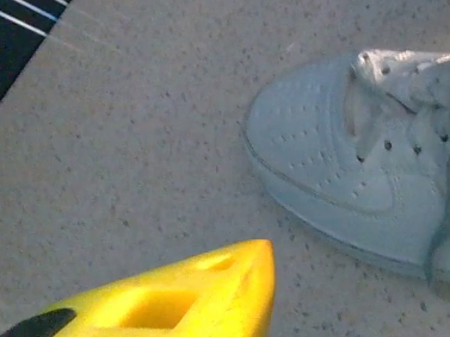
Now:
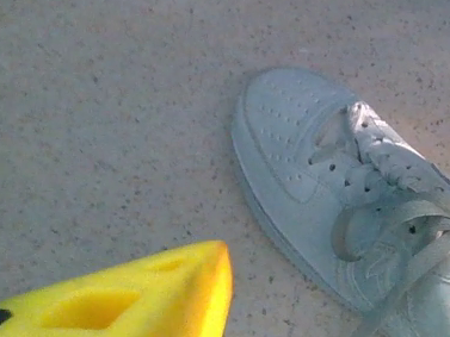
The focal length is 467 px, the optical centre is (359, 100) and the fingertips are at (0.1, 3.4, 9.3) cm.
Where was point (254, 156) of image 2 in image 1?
[305, 198]
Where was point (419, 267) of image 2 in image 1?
out of view
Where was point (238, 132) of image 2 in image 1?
[272, 186]
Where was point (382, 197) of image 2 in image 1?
out of view
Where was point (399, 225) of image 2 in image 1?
out of view
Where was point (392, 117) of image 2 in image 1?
[425, 41]
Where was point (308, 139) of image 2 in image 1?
[339, 137]
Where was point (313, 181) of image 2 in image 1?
[381, 177]
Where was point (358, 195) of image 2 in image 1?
[440, 152]
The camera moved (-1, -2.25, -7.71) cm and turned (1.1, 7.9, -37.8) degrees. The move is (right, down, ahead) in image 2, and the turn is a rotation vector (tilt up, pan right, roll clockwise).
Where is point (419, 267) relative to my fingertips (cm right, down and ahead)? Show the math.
Same point in image 1: out of view, so can't triangulate
Estimated depth ≈ 19.5 cm
Right of the camera = (x − centre x) × depth / focal length = (419 − 359) × 19.5 / 467 = 2.5 cm
Down from the camera = (y − centre y) × depth / focal length = (267 − 100) × 19.5 / 467 = 7.0 cm
From the fingertips = (right, down, depth) − fingertips = (2.5, 7.0, 19.5) − (0.1, 3.4, 9.3) = (2.4, 3.6, 10.2) cm
Is that point where the fingertips would close? no
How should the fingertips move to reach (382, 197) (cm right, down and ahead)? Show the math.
Same point in image 1: out of view, so can't triangulate
Estimated depth ≈ 22.9 cm
Right of the camera = (x − centre x) × depth / focal length = (382 − 359) × 22.9 / 467 = 1.1 cm
Down from the camera = (y − centre y) × depth / focal length = (197 − 100) × 22.9 / 467 = 4.8 cm
From the fingertips = (right, down, depth) − fingertips = (1.1, 4.8, 22.9) − (0.1, 3.4, 9.3) = (1.0, 1.4, 13.6) cm
Is that point where the fingertips would close? no
